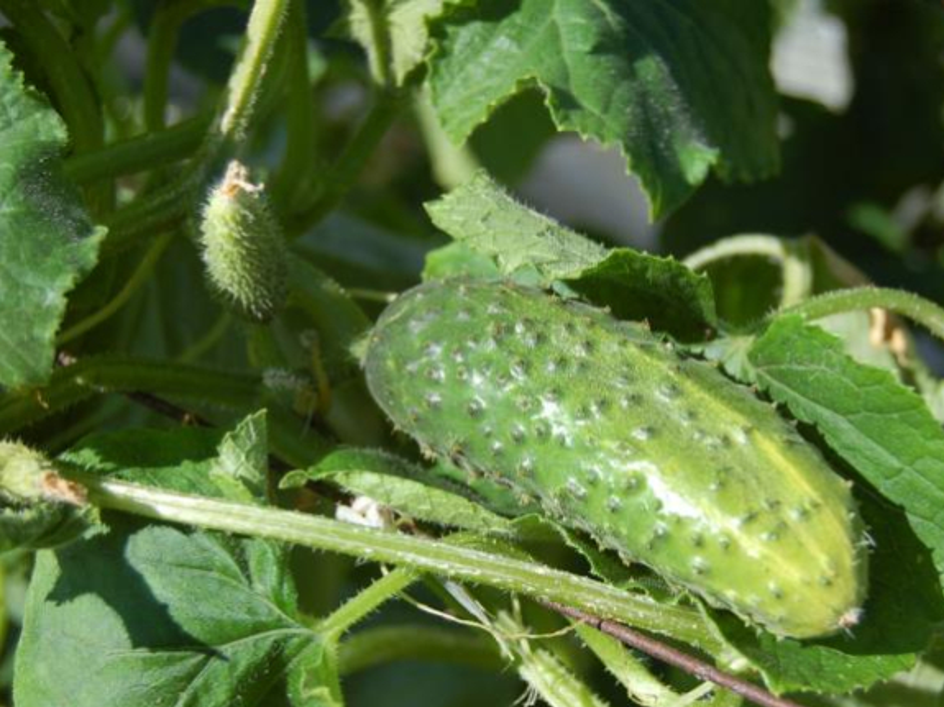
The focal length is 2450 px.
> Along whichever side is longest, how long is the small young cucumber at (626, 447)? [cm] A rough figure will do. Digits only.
10
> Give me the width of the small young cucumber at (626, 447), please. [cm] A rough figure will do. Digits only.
3
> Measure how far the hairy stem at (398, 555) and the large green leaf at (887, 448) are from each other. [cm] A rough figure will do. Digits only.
9
